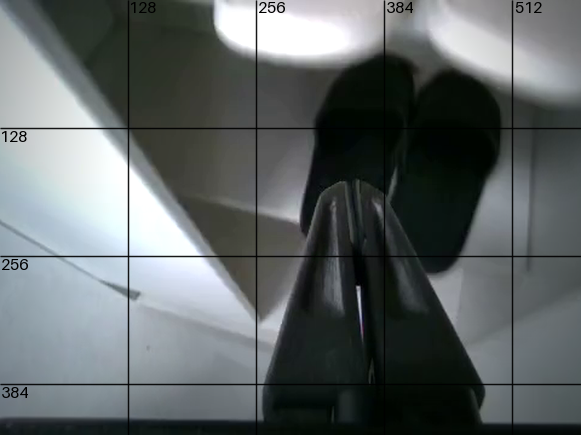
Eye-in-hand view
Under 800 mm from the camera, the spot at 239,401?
Yep.
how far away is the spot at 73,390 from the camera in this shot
The depth is 651 mm.
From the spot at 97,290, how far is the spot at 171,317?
About 156 mm apart.
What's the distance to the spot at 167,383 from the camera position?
Around 629 mm.
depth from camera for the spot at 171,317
Somewhere near 653 mm.
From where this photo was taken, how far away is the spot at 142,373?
641 mm, roughly.
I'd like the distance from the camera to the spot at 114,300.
About 692 mm from the camera.
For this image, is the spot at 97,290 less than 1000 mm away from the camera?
Yep.
